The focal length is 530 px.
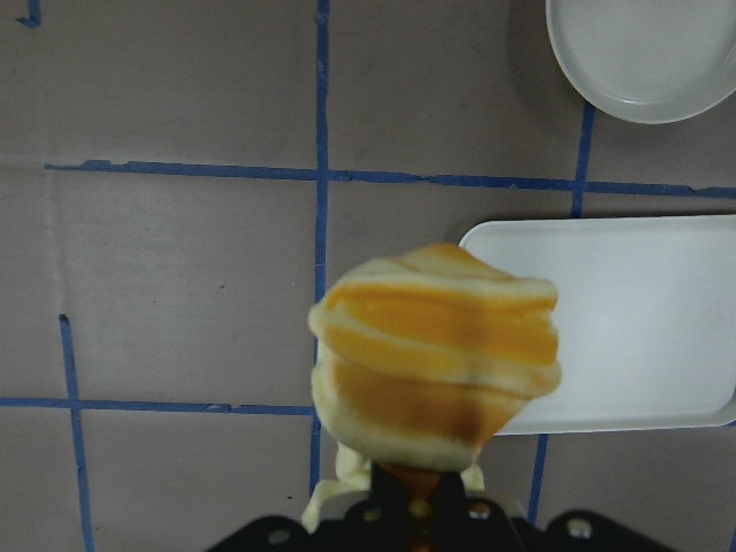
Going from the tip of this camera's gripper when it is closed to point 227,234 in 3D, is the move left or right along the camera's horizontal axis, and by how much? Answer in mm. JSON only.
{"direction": "left", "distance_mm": 145}

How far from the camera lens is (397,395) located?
132 millimetres

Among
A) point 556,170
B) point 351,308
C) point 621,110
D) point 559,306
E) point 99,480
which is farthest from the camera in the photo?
point 99,480

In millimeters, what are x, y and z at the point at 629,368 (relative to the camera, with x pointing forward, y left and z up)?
(538, -261, -93)

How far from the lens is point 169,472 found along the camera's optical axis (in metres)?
0.560

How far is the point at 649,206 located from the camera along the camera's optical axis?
1.636 feet

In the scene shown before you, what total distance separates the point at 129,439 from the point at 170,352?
0.110 metres

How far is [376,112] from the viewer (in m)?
0.472

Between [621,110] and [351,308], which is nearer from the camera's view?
[351,308]

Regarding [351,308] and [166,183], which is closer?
[351,308]

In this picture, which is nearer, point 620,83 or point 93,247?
point 620,83

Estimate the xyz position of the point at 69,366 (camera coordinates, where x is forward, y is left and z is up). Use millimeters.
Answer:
(529, 298, -89)

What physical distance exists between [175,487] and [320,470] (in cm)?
15.5

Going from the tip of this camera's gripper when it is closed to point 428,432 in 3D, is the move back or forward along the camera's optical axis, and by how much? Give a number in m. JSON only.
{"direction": "back", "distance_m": 0.025}

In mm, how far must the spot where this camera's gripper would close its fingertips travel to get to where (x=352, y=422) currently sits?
39

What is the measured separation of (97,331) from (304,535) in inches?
19.04

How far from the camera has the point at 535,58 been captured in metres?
0.463

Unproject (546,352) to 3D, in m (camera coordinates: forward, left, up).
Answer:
(0.138, -0.046, -0.020)

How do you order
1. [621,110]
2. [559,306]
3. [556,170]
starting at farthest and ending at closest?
1. [559,306]
2. [556,170]
3. [621,110]

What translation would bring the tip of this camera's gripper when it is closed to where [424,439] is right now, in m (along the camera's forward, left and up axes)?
(-0.025, -0.002, 0.016)

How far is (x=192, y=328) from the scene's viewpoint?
0.520 m

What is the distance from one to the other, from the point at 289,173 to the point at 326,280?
0.345 feet

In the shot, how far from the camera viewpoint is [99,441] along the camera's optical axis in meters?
0.550

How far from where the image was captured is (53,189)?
0.483 meters

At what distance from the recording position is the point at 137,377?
1.747 ft

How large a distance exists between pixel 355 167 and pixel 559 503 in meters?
0.419

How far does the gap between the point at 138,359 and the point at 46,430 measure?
0.427ft
